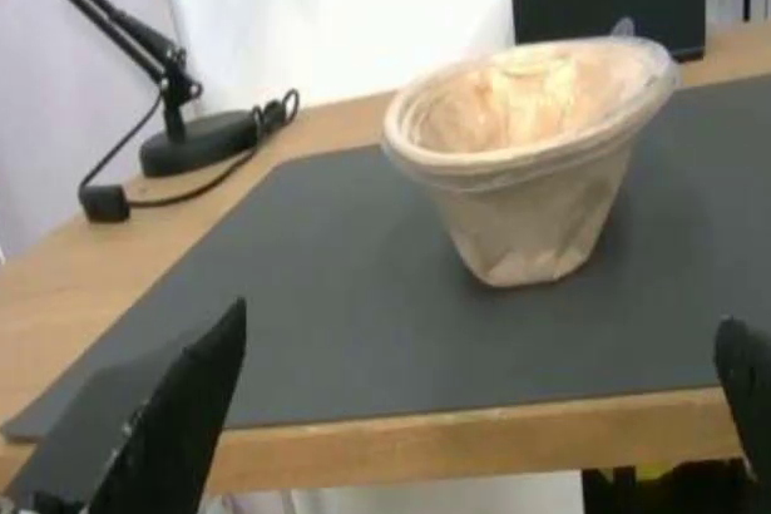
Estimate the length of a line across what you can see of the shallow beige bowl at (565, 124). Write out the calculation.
Actual size: about 13.3 cm
Opposite edges: (439, 215), (668, 52)
Size in pixels = sqrt((668 - 439)^2 + (215 - 52)^2) = 281 px
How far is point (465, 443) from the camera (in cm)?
25.5
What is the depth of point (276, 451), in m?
0.27
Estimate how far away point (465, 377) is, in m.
0.27
